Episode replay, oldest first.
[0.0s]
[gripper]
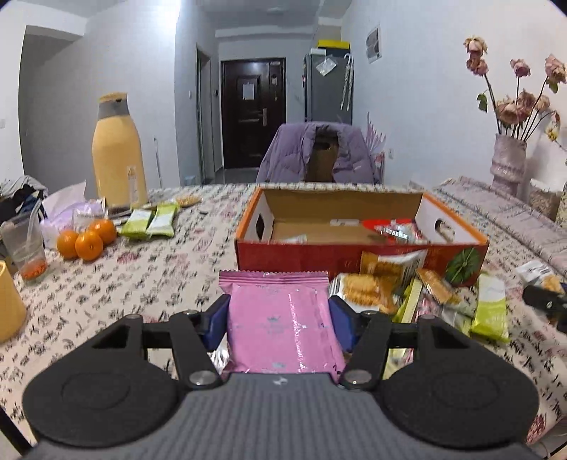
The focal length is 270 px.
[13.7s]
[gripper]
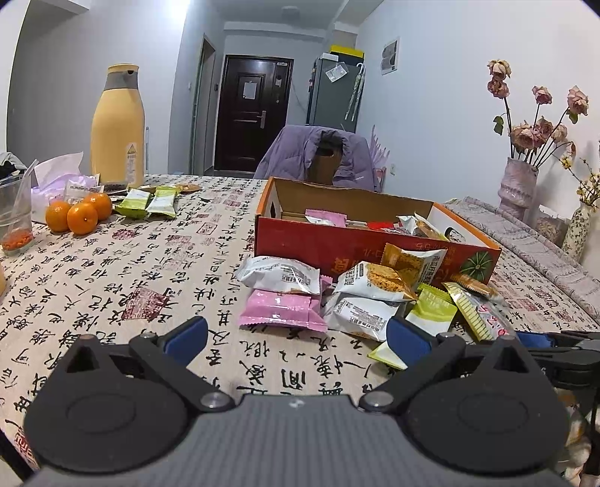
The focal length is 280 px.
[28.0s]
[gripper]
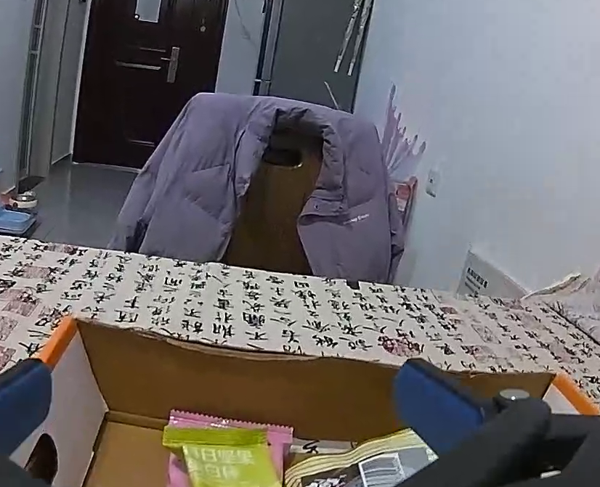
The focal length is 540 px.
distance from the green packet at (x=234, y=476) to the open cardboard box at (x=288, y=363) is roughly 9.1 centimeters
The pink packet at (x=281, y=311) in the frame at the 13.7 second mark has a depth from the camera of 23.1 centimeters.
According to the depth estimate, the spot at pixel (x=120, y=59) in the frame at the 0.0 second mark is 205.4 centimeters from the camera.
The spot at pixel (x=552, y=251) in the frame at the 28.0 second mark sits 123.0 centimeters from the camera.
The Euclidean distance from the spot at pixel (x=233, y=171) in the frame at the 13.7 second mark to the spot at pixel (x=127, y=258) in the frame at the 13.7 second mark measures 461.4 centimeters.
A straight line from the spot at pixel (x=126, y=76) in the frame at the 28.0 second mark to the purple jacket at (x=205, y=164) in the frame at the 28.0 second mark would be 363.9 centimeters long.
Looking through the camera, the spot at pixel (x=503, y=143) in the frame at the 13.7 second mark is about 88.8 centimeters away.
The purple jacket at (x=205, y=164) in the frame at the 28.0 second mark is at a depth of 112.3 centimeters.
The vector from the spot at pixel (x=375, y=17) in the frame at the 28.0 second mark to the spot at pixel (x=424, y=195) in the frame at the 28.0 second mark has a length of 130.4 centimeters.
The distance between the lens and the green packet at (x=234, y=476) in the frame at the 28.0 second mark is 23.5 centimeters.
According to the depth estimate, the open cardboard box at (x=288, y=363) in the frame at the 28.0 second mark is 31.5 centimeters from the camera.
